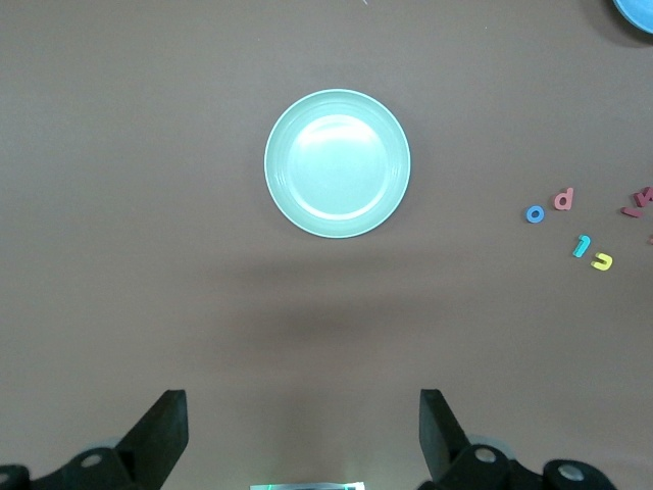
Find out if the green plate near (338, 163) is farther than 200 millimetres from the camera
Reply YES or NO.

YES

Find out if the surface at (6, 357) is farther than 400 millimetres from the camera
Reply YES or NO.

YES

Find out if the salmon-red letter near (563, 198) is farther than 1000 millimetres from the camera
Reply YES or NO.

NO

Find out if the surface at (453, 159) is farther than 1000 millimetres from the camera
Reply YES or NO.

NO

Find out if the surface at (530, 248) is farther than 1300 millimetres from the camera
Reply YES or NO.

NO

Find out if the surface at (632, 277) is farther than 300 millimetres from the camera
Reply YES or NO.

YES

